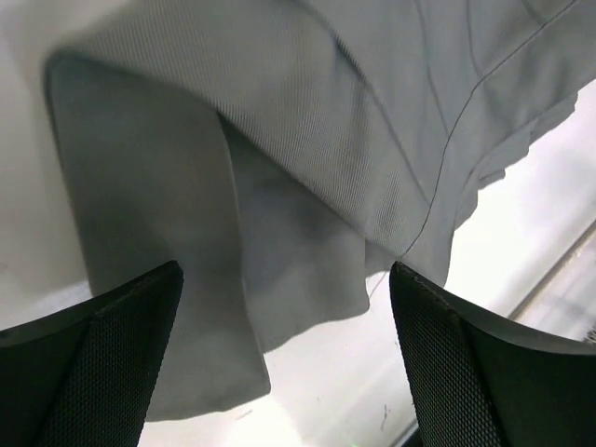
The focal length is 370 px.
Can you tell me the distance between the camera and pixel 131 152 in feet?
0.41

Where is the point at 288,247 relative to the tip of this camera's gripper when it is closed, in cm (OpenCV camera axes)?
(0.1, -0.6, 4.3)

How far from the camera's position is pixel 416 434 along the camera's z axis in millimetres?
437

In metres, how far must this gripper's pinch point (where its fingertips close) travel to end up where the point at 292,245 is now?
0.04

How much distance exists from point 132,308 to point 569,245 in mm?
593

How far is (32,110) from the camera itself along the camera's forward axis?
0.367 ft

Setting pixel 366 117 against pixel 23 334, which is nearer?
pixel 23 334

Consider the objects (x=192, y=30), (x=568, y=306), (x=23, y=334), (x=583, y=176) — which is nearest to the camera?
(x=23, y=334)

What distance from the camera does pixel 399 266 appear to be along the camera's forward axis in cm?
13.7

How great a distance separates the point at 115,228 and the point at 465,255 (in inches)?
11.47

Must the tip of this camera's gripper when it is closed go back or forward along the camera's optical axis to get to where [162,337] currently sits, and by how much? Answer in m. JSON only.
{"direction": "back", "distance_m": 0.021}

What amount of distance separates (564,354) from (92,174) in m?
0.14

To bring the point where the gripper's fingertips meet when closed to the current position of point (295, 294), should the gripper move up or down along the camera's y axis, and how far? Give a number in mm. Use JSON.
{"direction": "down", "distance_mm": 23}

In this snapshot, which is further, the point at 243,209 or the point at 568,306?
the point at 568,306

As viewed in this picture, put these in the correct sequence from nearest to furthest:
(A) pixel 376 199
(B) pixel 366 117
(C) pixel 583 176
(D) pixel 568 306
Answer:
(B) pixel 366 117 < (A) pixel 376 199 < (C) pixel 583 176 < (D) pixel 568 306

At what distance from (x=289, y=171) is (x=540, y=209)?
36.7cm

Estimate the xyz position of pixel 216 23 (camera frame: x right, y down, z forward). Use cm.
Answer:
(-2.4, -6.1, 10.8)

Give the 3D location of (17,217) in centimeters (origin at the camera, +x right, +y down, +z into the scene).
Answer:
(-9.4, -0.3, 12.1)

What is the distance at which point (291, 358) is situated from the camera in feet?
0.79

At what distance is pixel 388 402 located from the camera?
0.36m

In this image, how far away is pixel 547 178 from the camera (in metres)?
0.37

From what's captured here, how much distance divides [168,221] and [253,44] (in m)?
0.07

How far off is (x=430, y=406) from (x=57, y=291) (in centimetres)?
13.6

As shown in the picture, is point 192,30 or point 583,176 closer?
point 192,30

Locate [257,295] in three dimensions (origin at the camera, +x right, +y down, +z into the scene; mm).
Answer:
(-22, 37, 197)

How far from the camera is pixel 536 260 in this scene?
0.45m

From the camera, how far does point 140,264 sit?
14.1cm
